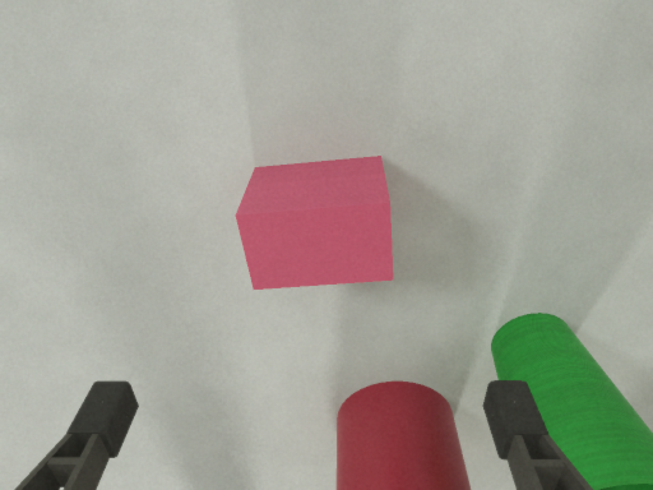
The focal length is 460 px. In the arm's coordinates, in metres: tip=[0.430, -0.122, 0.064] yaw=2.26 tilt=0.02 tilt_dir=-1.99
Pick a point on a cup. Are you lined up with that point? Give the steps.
Cup: pixel (577, 402)
Spot straight below the gripper: (317, 265)
Error right in the picture ≈ 0.114 m
Error up in the picture ≈ -0.061 m
Picture right, in the arm's axes = (cos(yaw), sin(yaw)) = (cos(2.26), sin(2.26)) = (-0.636, 0.772)
Picture up, in the arm's axes = (-sin(yaw), cos(yaw)) = (-0.772, -0.636)
Move = error right × picture right + error up × picture up = 0.114 × (-0.636, 0.772) + (-0.061) × (-0.772, -0.636) = (-0.025, 0.127) m
New position = tip + move = (0.430, -0.122) + (-0.025, 0.127) = (0.405, 0.005) m
Distance to move = √((-0.025)² + 0.127²) = 0.129 m
Lined up (within 0.02 m)? 0.129 ≥ 0.02, so no
